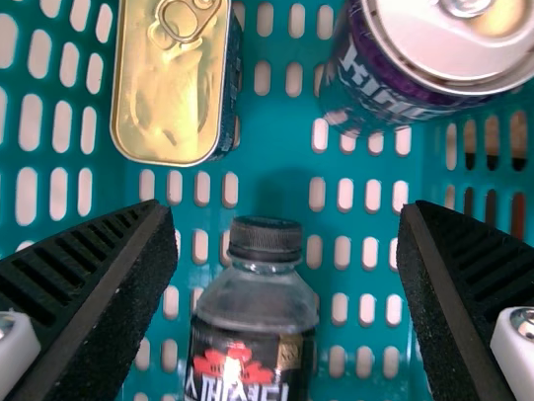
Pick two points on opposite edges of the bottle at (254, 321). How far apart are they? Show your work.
Real size ≈ 6.2 cm
Edge pixels: (192, 315), (316, 327)
Size in pixels = √((316 - 192)² + (327 - 315)²) = 125 px
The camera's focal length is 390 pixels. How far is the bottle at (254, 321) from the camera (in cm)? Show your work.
Depth = focal length · real size / size in pixels = 390 · 6.2 / 125 = 19.3 cm
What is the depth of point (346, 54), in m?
0.12
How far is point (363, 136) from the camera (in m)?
0.23
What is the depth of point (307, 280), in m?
0.25
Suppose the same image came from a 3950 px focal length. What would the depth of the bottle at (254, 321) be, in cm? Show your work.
Depth = focal length · real size / size in pixels = 3950 · 6.2 / 125 = 195.9 cm
